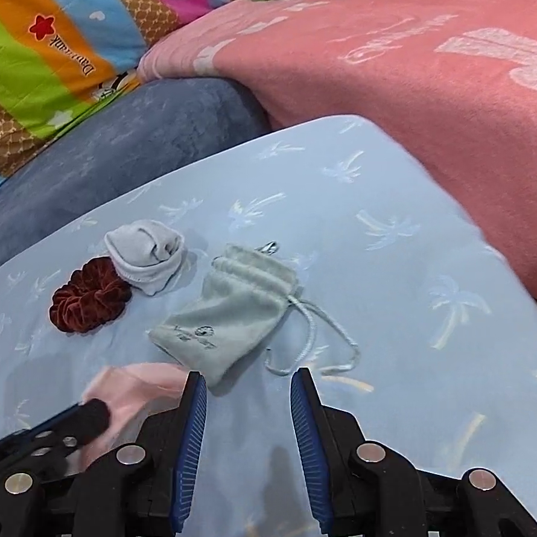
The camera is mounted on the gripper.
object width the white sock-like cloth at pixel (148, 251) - 6.2 centimetres
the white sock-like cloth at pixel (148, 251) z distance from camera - 25.8 centimetres
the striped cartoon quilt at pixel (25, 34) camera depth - 59.3 centimetres
